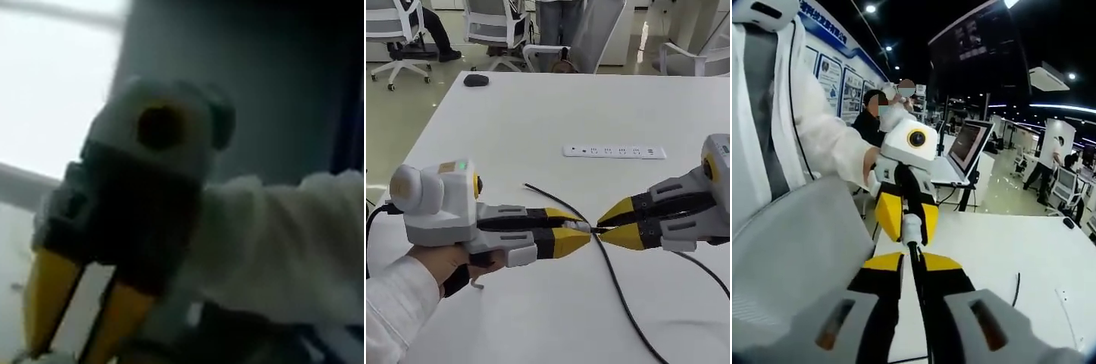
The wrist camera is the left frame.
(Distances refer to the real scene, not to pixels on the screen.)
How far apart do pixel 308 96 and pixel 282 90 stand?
19.4cm

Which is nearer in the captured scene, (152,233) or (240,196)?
(152,233)

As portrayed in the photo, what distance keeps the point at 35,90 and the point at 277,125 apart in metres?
1.58

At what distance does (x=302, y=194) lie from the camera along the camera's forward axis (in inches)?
13.94

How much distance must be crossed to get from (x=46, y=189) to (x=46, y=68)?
789 mm

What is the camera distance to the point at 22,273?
0.93m

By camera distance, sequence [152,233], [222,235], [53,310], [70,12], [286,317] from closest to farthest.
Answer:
[53,310] → [152,233] → [222,235] → [286,317] → [70,12]

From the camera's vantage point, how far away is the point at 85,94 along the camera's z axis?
234.9cm

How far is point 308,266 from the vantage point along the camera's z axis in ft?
1.12

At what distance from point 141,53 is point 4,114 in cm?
97.5

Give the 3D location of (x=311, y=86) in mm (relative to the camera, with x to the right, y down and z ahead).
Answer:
(922, -626, 2505)

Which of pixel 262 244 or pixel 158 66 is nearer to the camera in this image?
pixel 262 244

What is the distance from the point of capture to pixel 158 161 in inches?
8.99

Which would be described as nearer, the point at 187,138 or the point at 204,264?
the point at 187,138

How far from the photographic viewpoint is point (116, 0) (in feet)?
7.74

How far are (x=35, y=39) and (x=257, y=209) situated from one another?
241.1 centimetres

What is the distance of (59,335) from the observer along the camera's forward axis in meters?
0.65

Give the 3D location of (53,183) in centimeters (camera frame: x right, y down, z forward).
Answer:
(-80.2, 1.0, 234.3)

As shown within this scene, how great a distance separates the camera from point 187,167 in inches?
9.19

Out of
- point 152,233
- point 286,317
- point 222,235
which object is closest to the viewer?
point 152,233

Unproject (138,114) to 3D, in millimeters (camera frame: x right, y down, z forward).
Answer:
(-24, -39, 221)

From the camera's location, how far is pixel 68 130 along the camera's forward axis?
234.5 centimetres

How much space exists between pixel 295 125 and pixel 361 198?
2249 millimetres
